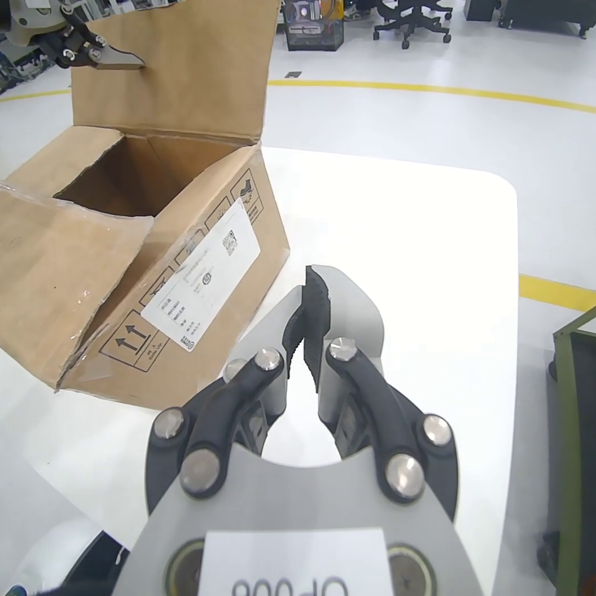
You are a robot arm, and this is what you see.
approx. length of the white label @ <189, 301> ... 12.5 centimetres
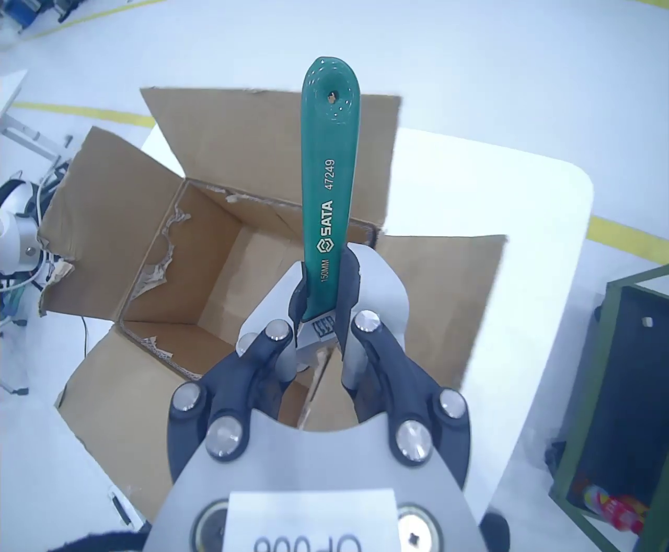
approx. length of the green-handled wrench ... 11.1 centimetres
